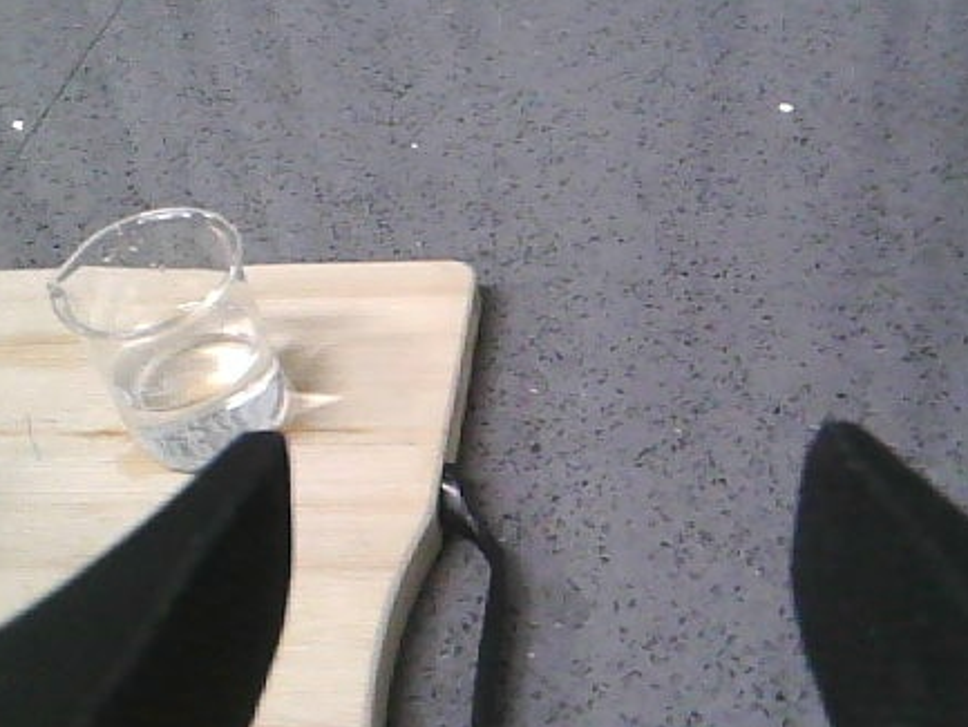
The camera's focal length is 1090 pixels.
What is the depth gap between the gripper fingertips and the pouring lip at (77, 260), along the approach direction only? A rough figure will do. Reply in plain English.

Measured along the approach axis, the fingertips are short of the pouring lip at (77, 260) by 0.17 meters.

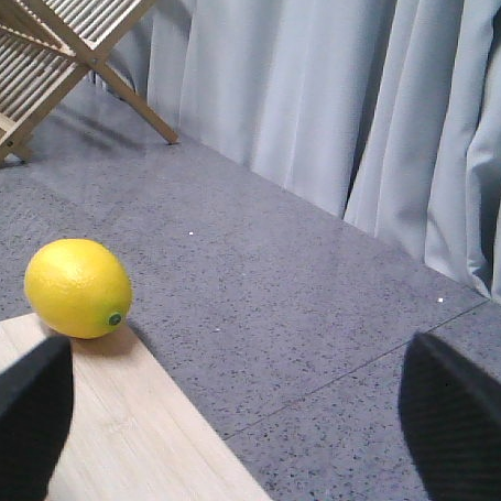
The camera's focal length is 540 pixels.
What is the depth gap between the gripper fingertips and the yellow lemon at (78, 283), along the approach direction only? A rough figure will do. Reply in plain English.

Measured along the approach axis, the fingertips are short of the yellow lemon at (78, 283) by 0.22 meters.

